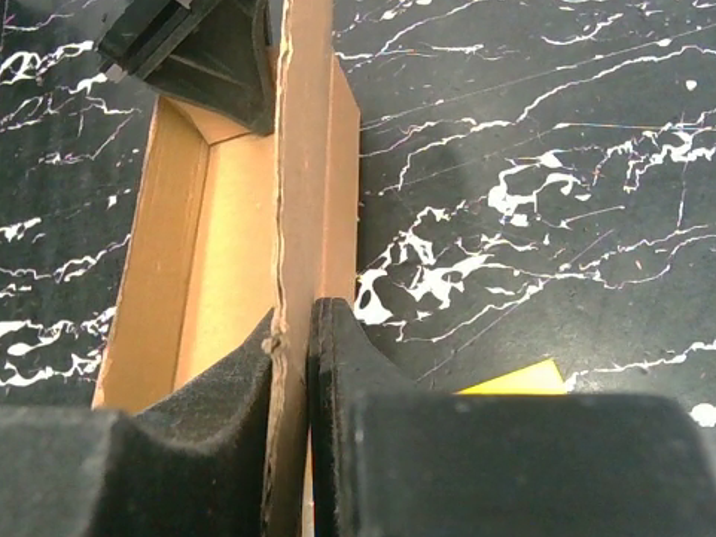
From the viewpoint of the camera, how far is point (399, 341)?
275 mm

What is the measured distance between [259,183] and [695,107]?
8.45 inches

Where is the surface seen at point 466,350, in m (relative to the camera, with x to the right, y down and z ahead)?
(0.049, 0.037, 0.266)

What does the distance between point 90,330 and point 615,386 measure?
0.874 ft

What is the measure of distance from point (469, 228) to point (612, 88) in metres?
0.099

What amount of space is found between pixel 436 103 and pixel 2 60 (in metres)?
0.329

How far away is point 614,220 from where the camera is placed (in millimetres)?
267

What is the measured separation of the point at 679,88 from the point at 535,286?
0.119 metres

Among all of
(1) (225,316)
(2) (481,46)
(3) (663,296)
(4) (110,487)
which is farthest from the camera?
(2) (481,46)

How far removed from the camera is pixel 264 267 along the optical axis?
11.51 inches

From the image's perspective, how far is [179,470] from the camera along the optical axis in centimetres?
4.9

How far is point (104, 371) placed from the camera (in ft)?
0.829

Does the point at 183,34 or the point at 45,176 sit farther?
the point at 45,176

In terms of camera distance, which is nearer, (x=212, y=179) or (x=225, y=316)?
(x=225, y=316)

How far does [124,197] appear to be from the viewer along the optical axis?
34.4 cm

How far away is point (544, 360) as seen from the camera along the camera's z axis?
0.842 ft

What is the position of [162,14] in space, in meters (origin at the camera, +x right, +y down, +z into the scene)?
(-0.081, -0.106, 0.235)

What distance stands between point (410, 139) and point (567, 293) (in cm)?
11.2

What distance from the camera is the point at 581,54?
0.296 metres

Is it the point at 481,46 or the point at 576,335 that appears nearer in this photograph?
the point at 576,335

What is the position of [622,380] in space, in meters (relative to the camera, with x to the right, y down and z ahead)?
(0.110, 0.046, 0.247)

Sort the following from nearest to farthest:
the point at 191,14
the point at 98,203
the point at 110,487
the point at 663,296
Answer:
the point at 110,487
the point at 191,14
the point at 663,296
the point at 98,203

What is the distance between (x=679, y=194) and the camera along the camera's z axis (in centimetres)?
26.3
